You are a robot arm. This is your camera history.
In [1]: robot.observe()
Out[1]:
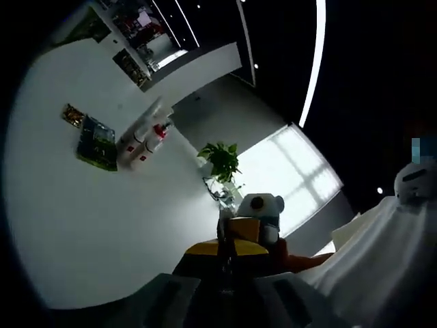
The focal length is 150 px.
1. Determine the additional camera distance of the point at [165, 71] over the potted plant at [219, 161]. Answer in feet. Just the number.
2.9
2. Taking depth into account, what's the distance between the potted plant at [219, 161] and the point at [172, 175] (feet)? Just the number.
2.1
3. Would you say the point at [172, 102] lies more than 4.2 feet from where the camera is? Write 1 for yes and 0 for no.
1
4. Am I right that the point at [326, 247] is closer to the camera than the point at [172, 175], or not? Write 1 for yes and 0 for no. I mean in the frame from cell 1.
0
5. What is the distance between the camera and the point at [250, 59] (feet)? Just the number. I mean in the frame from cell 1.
7.4
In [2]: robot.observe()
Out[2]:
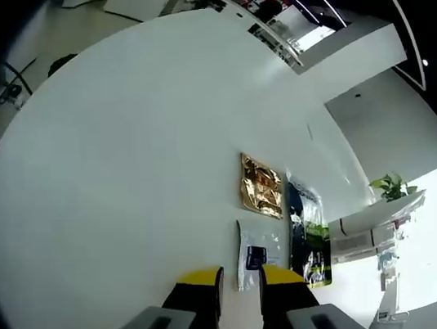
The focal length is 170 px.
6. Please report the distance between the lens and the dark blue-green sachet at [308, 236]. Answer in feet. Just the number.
0.6
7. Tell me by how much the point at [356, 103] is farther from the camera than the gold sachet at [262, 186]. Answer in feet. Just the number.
6.9
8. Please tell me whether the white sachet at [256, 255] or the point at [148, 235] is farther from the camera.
white sachet at [256, 255]
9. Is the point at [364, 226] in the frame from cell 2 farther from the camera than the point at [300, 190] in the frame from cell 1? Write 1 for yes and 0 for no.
0
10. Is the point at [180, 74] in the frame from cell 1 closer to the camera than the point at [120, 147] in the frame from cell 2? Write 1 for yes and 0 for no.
0
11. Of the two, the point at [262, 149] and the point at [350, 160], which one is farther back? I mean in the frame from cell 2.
point at [350, 160]
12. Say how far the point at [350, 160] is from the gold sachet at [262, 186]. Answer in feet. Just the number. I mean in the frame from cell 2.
2.6
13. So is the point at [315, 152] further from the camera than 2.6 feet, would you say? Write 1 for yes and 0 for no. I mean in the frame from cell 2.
0
